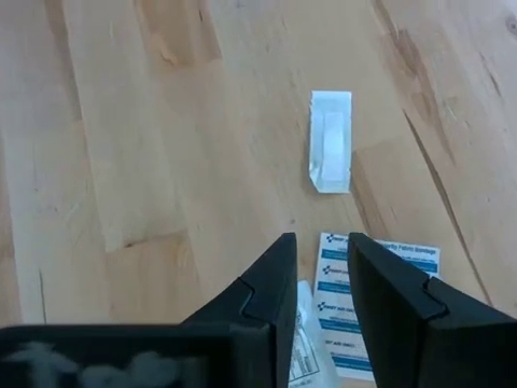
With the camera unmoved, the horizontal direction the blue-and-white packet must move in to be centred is left.
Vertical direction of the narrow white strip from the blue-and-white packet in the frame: up
